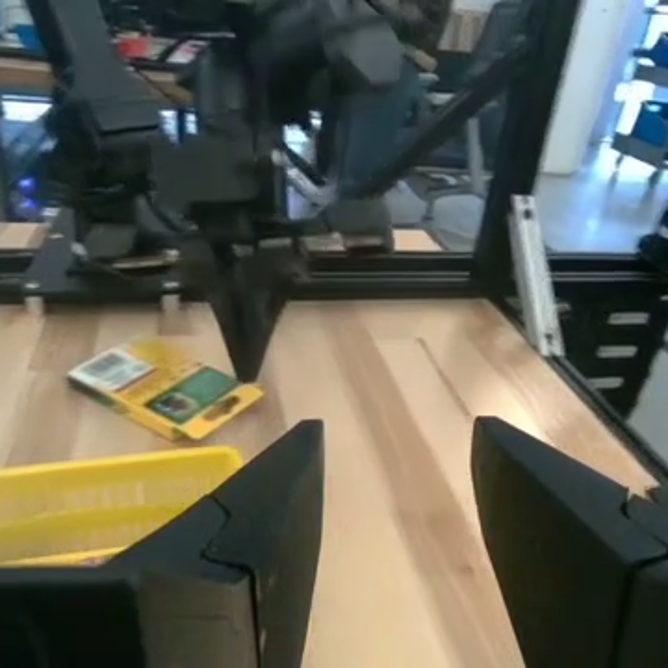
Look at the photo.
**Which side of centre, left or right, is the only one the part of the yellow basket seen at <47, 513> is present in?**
left

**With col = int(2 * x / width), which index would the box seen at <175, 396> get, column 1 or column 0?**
column 0

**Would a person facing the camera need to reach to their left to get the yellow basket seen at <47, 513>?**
no

